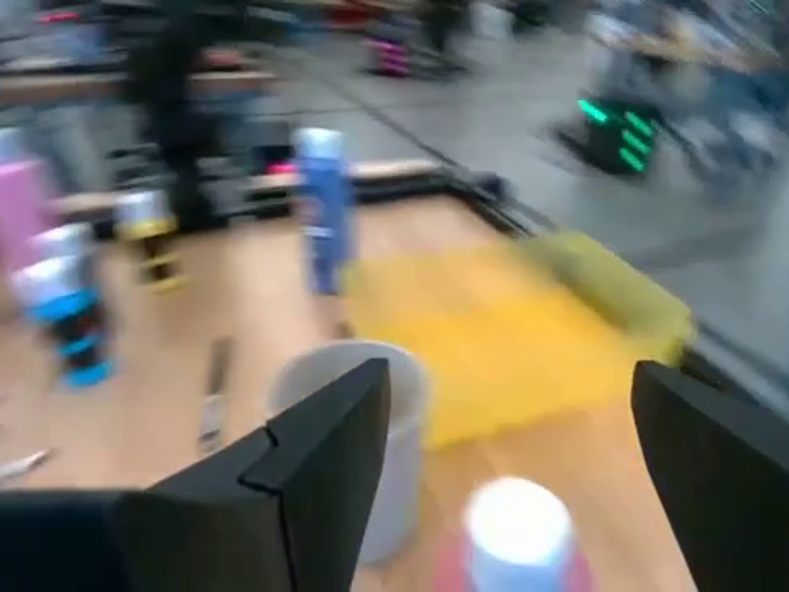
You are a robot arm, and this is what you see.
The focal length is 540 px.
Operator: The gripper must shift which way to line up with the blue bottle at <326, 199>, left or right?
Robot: Left
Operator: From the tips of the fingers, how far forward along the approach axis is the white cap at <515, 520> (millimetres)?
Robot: 22mm
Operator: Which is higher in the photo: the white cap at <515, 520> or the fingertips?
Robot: The fingertips
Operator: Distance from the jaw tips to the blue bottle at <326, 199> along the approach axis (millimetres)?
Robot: 412mm
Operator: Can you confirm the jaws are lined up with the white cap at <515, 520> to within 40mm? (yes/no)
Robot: No
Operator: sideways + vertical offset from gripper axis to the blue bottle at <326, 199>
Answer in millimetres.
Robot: Left by 146mm / down by 41mm
